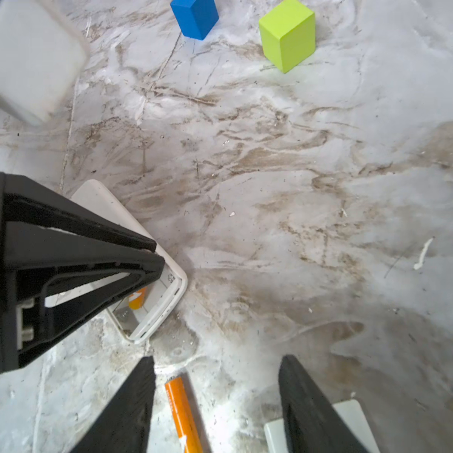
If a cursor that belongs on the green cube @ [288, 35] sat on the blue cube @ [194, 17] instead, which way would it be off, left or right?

Left

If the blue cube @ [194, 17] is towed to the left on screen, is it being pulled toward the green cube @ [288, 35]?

No

